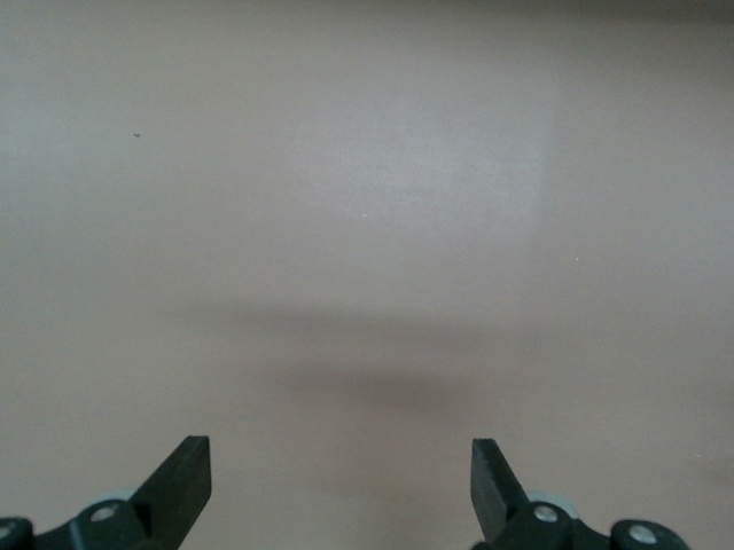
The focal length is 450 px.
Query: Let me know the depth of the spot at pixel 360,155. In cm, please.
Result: Roughly 55.7cm.
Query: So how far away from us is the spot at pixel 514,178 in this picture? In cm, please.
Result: Roughly 55.1cm.
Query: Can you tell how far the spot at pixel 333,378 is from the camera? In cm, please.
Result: Roughly 59.7cm.
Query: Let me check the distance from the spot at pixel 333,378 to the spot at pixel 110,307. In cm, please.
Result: Roughly 31.8cm.
